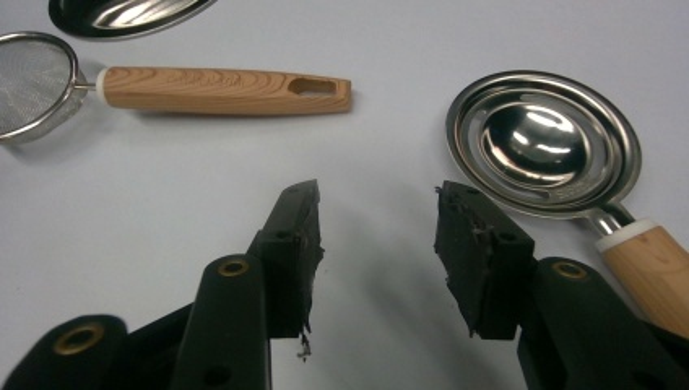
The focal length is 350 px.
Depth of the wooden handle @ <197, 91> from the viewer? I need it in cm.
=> 16.9 cm
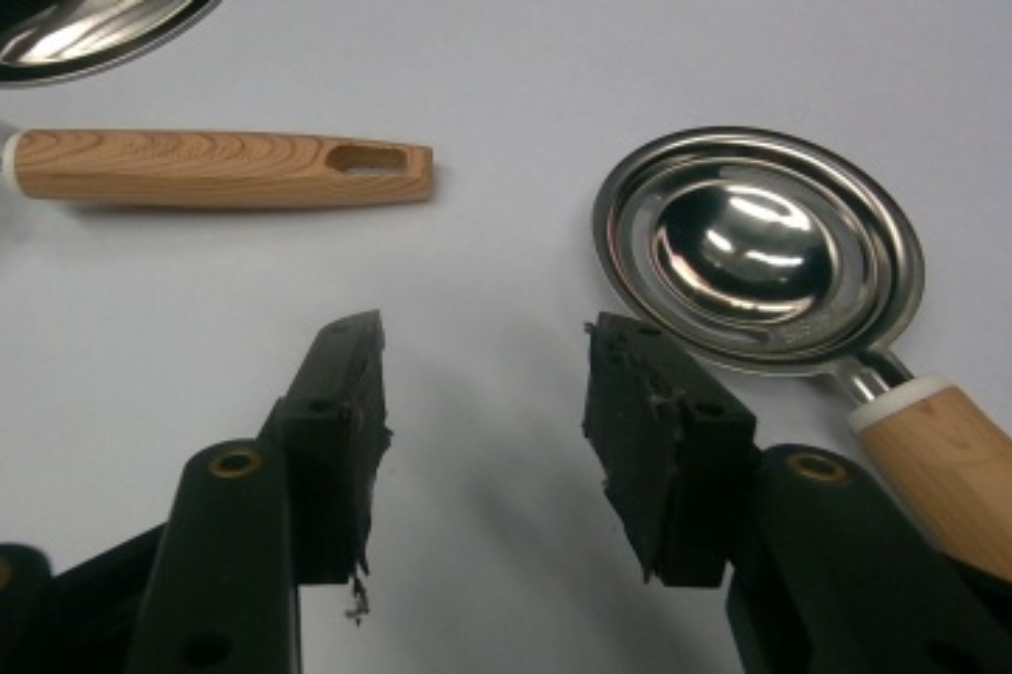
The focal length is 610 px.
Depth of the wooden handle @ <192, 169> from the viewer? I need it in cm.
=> 17.3 cm
